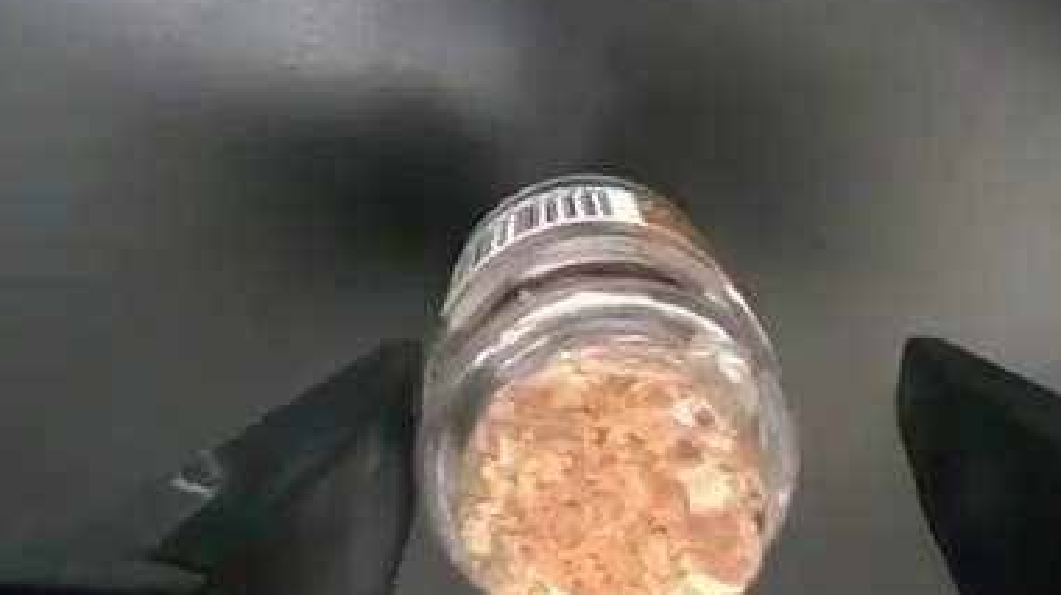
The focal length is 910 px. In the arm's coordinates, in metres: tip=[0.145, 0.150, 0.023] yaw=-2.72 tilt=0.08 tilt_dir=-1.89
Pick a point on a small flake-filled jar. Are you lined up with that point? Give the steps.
Small flake-filled jar: at (604, 453)
Where the gripper would land: (692, 383)
Error right in the image ≈ -0.012 m
Error up in the image ≈ 0.007 m, after correcting for the viewing angle (in raw pixels, the point is below the landing spot)
Image right, in the arm's axes = (cos(yaw), sin(yaw)) = (cos(-2.72), sin(-2.72)) = (-0.912, -0.409)
Image up, in the arm's axes = (-sin(yaw), cos(yaw)) = (0.409, -0.912)
Move = error right · image right + error up · image up = -0.012 · (-0.912, -0.409) + 0.007 · (0.409, -0.912) = (0.014, -0.001) m
New position = tip + move = (0.145, 0.150) + (0.014, -0.001) = (0.159, 0.149) m
Distance to move = √(0.014² + (-0.001)²) = 0.014 m
Lined up (within 0.02 m)? 0.014 < 0.02, so yes
